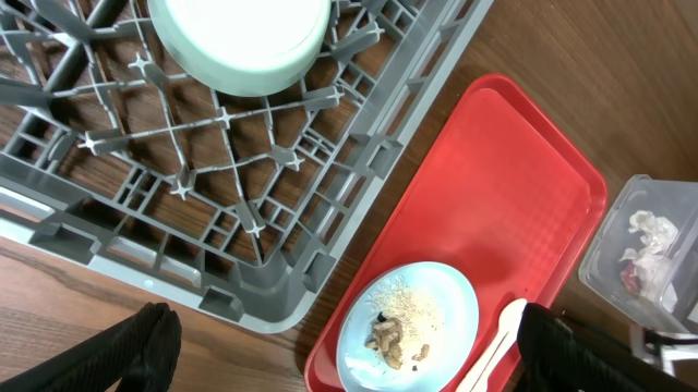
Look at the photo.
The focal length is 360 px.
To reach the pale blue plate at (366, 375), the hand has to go right.
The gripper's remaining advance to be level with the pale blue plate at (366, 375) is 20.2 centimetres.
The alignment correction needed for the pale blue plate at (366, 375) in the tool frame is 2.0 centimetres right and 28.9 centimetres down.
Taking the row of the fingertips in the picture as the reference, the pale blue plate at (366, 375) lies below it.
